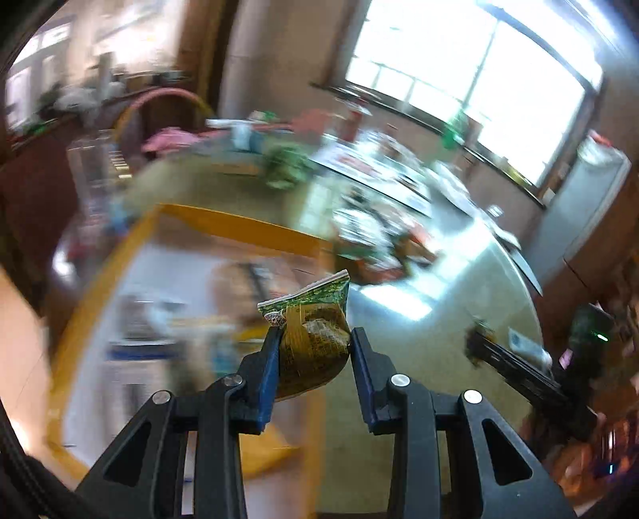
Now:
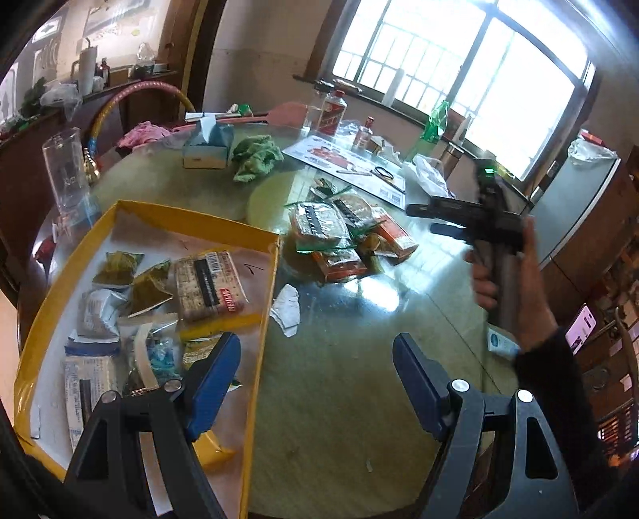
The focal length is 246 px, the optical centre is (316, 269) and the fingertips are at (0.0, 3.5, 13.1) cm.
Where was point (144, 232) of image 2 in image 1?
[187, 236]
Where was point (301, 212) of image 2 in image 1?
[341, 220]
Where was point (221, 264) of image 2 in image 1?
[268, 267]
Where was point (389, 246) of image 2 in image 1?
[422, 252]
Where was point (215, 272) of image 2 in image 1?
[263, 275]
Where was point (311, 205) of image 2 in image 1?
[349, 213]
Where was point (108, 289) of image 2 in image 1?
[153, 292]
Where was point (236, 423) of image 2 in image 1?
[295, 420]
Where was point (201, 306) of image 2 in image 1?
[253, 308]
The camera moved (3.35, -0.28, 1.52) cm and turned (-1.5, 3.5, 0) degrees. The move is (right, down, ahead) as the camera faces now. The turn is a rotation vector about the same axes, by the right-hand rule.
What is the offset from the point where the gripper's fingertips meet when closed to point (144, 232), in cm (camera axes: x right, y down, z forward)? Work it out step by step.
Same point in image 1: (187, 236)
Lens distortion: too large to triangulate
Estimated depth ≈ 24.7 cm
Right of the camera ≈ -21.1 cm
Down from the camera ≈ -4.6 cm
From the fingertips = (right, down, depth) - fingertips = (-21.1, -4.6, 24.7) - (0.0, 3.5, 13.1) = (-21.1, -8.1, 11.6) cm
Between the fingers? no
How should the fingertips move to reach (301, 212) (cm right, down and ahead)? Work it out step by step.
Same point in image 1: (341, 220)
Lens distortion: small
With the camera's turn undone = (341, 220) rotated by (1.5, -3.5, 0) degrees = (326, 213)
Shift in x = 326 - 301 = 25 px
Pixels from centre = 326 - 316 = 10 px
Depth = (focal length × move right - pixels from centre × move ahead) / shift = (246 × 3.35 - 10 × 1.52) / 25 = (824.1 - 15.2) / 25 = 808.9 / 25 = 32.4 cm
Right of the camera ≈ -2.0 cm
Down from the camera ≈ -7.7 cm
From the fingertips = (right, down, depth) - fingertips = (-2.0, -7.7, 32.4) - (0.0, 3.5, 13.1) = (-2.0, -11.2, 19.3) cm
Between the fingers? no
